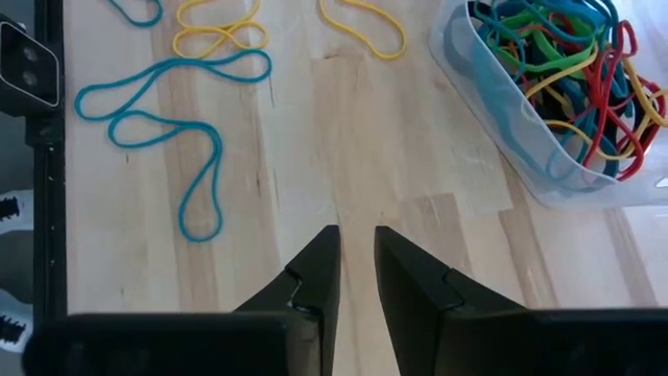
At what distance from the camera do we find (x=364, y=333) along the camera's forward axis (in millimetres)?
228

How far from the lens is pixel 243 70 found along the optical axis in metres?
0.26

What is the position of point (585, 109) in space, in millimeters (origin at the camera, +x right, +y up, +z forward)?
(175, 53, 233)

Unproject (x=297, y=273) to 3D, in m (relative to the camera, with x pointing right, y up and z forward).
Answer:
(-0.007, -0.019, 0.073)

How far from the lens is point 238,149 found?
0.819 feet

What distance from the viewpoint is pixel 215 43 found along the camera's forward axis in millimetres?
266

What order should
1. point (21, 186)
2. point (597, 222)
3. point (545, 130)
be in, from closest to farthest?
point (545, 130)
point (21, 186)
point (597, 222)

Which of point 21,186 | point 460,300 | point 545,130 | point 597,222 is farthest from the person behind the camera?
point 597,222

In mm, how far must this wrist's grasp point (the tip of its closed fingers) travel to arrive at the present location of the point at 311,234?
134

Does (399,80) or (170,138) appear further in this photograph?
(399,80)

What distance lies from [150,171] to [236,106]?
0.08 metres

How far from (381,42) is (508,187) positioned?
0.500 feet

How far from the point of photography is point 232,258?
9.16 inches

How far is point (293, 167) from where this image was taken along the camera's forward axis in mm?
249

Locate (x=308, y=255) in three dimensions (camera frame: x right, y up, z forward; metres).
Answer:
(-0.006, -0.017, 0.082)

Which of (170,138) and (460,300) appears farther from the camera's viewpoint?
(170,138)

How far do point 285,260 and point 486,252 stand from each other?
14.5 cm

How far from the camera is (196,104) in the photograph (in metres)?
0.26

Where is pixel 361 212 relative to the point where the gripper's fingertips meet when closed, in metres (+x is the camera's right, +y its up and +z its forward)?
(0.010, -0.001, 0.137)

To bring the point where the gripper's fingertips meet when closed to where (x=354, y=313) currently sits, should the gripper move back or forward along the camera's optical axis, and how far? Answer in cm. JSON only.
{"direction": "forward", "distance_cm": 12.1}

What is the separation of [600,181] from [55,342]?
0.27 m

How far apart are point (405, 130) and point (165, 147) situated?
7.04 inches

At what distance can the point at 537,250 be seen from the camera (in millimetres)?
248

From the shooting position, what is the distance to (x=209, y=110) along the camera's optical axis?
0.835 feet

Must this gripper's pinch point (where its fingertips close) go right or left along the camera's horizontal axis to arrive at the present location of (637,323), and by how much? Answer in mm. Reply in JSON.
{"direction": "right", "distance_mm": 22}

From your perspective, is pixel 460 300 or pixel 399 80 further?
pixel 399 80

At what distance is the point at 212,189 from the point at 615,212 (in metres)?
0.30
